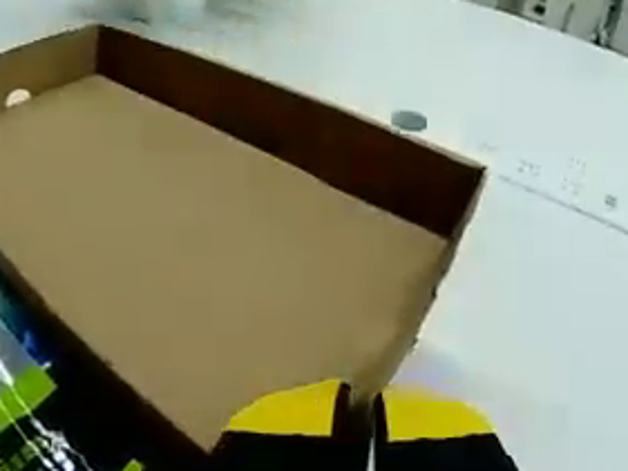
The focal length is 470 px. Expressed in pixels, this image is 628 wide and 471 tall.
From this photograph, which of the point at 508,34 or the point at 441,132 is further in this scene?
the point at 508,34

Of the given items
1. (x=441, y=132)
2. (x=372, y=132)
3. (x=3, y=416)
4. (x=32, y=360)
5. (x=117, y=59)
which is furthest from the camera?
(x=441, y=132)

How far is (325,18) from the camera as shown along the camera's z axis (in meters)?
0.679

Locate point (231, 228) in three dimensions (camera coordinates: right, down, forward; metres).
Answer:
(-0.037, -0.003, 0.211)

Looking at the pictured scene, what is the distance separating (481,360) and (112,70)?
0.317 m

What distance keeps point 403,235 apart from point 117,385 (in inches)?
5.49

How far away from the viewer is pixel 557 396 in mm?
235

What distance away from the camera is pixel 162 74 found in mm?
285

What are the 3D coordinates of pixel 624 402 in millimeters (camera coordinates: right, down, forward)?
(183, 109, 228)

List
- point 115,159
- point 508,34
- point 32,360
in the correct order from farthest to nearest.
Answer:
1. point 508,34
2. point 115,159
3. point 32,360

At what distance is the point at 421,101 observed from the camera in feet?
1.599

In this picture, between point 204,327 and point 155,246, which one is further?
point 155,246

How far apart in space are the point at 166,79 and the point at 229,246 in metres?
0.145

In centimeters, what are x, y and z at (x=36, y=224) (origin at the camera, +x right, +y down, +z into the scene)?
(-13.4, -0.2, 20.0)

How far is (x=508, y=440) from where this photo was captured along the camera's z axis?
21.7cm

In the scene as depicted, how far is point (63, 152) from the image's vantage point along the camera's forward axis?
244 millimetres

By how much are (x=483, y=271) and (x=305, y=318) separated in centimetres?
17.7

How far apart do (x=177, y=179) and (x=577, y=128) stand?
45.5cm

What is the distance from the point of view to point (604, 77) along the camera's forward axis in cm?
61.8

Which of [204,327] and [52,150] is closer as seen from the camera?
[204,327]

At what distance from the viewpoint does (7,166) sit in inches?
9.00

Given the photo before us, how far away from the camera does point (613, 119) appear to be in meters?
0.504

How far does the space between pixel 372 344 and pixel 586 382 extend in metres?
0.164
